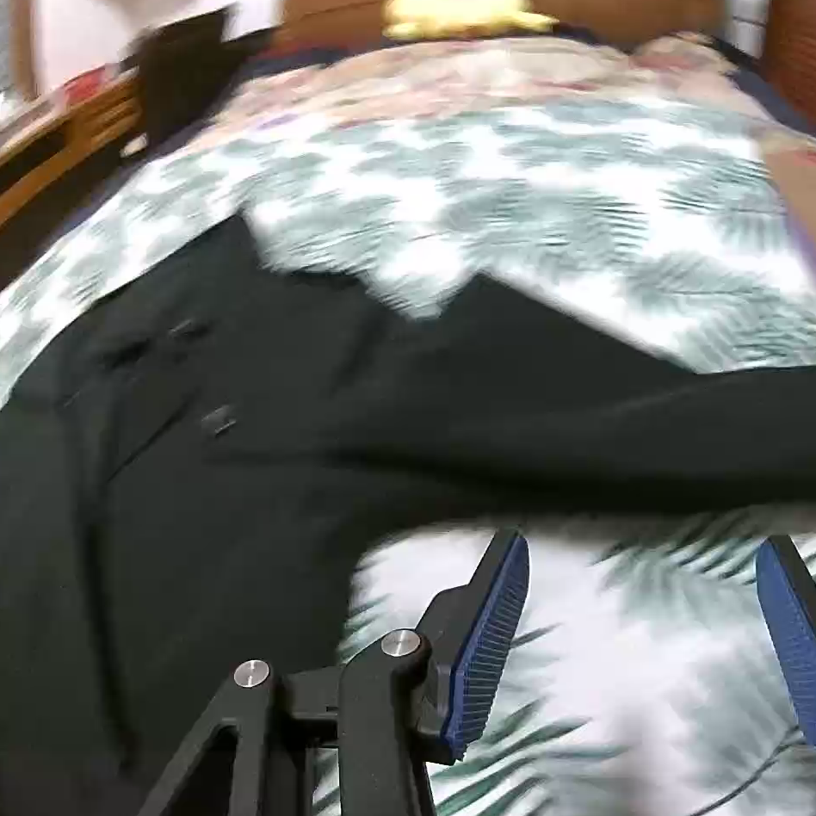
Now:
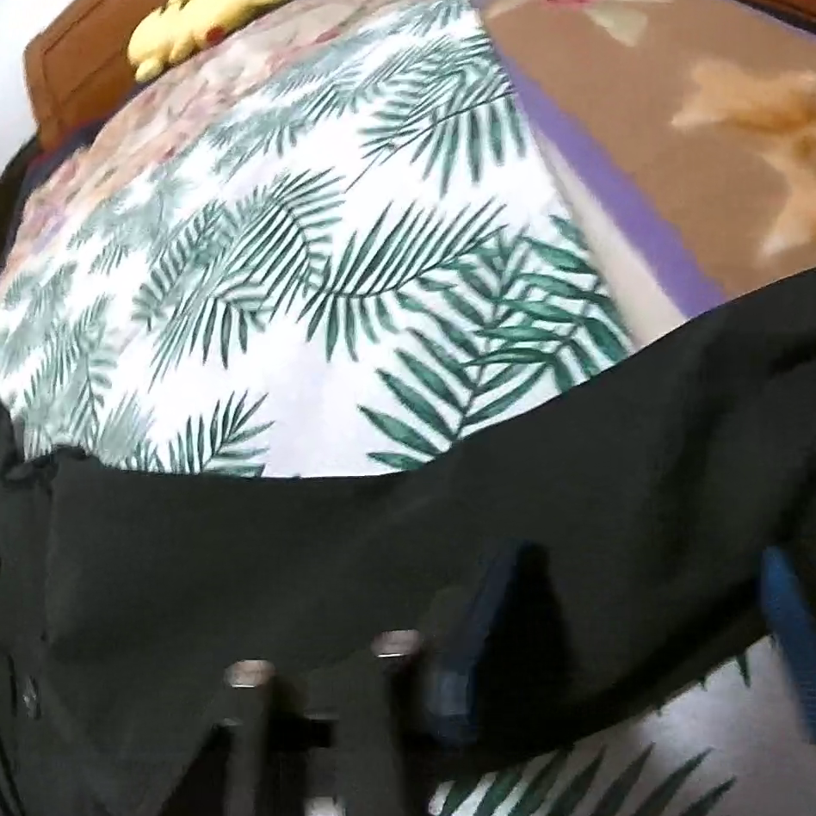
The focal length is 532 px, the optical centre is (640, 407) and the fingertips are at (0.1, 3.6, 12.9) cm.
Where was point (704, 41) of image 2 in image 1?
out of view
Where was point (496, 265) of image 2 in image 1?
[756, 304]
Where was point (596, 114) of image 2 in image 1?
out of view
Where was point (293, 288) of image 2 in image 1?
[602, 265]
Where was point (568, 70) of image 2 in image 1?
[815, 212]
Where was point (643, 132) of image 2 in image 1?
out of view
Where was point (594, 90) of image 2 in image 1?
out of view
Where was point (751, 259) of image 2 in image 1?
out of view
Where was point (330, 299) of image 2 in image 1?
[635, 282]
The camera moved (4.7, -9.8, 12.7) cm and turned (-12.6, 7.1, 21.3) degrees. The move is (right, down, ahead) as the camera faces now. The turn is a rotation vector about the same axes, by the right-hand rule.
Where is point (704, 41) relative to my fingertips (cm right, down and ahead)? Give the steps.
Match in image 1: out of view, so can't triangulate
Estimated depth ≈ 21.6 cm
Right of the camera ≈ 3.2 cm
Down from the camera ≈ -18.0 cm
Offset = (right, down, depth) - fingertips = (3.2, -18.0, 21.6) - (0.1, 3.6, 12.9) = (3.1, -21.6, 8.7) cm
Would closing now pinch that exact spot? no
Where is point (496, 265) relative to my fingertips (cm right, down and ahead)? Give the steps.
Match in image 1: (756, 304)
Lens distortion: too large to triangulate
Estimated depth ≈ 18.0 cm
Right of the camera ≈ -5.1 cm
Down from the camera ≈ -5.0 cm
Offset = (right, down, depth) - fingertips = (-5.1, -5.0, 18.0) - (0.1, 3.6, 12.9) = (-5.2, -8.6, 5.1) cm
Would closing now pinch that exact spot? no
